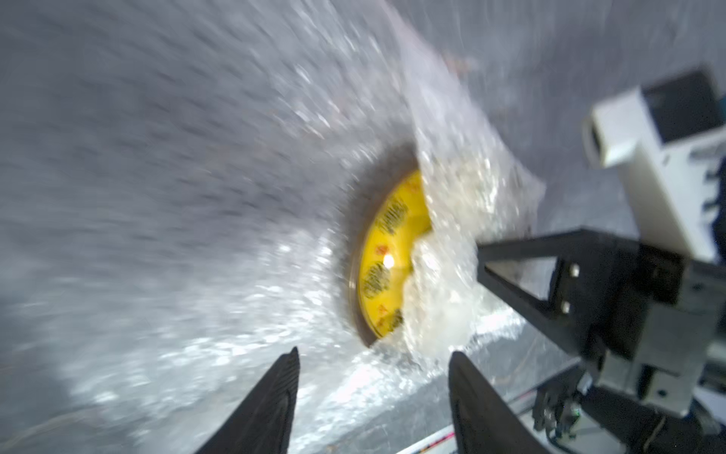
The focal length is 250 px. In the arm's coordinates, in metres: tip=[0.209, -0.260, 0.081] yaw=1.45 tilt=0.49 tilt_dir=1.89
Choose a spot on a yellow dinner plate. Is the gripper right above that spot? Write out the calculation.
Yellow dinner plate: pixel (387, 252)
Where the gripper would land: (313, 281)
Error right in the picture ~ 0.046 m
Error up in the picture ~ 0.015 m
Picture right, in the arm's axes = (cos(yaw), sin(yaw)) = (cos(1.45), sin(1.45)) = (0.121, 0.993)
Picture up, in the arm's axes = (-sin(yaw), cos(yaw)) = (-0.993, 0.121)
Move = error right * picture right + error up * picture up = 0.046 * (0.121, 0.993) + 0.015 * (-0.993, 0.121) = (-0.009, 0.047) m
New position = tip + move = (0.209, -0.260) + (-0.009, 0.047) = (0.200, -0.213) m
Length of the move = sqrt((-0.009)**2 + 0.047**2) = 0.048 m
Lined up (within 0.02 m)? 0.048 >= 0.02, so no
